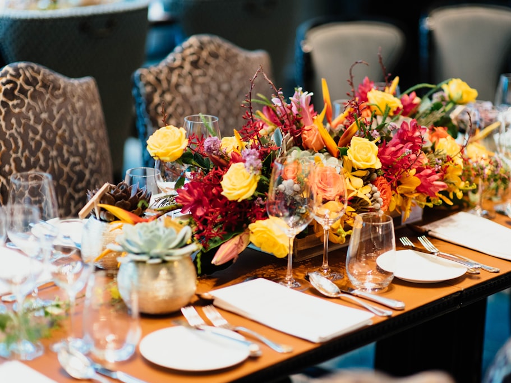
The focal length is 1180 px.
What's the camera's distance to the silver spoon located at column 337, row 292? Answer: Maybe 6.3 feet.
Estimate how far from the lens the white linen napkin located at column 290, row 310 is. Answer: I'd estimate 6.1 feet.
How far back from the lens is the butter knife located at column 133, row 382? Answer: 5.3 feet.
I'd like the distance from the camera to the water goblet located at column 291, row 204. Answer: Estimated at 6.2 feet.
